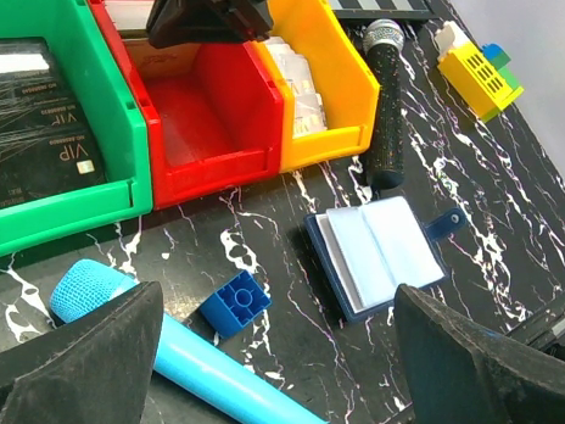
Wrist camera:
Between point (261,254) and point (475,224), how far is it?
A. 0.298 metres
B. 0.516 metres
A
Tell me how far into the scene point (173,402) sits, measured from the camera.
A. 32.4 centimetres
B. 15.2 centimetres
A
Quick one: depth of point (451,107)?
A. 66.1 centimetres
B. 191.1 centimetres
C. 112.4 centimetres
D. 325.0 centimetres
A
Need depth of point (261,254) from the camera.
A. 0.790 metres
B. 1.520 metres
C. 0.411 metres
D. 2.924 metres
C
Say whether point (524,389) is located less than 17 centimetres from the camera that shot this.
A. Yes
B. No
A
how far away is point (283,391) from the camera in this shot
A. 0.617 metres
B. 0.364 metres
B
